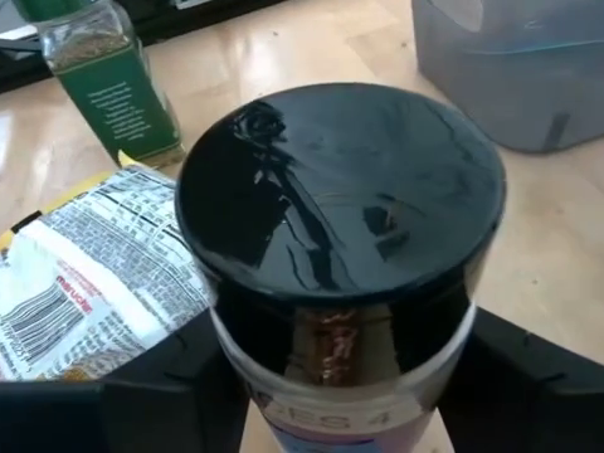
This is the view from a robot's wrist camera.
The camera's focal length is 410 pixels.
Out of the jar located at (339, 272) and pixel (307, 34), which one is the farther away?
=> pixel (307, 34)
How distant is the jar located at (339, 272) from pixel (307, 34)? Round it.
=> Best guess: 33cm.
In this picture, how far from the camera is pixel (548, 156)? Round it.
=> 20cm, roughly.
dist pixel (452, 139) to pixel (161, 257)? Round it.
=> The distance is about 11cm.
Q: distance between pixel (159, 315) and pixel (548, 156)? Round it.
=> About 19cm apart.
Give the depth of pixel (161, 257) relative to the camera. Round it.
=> It's roughly 14cm from the lens.
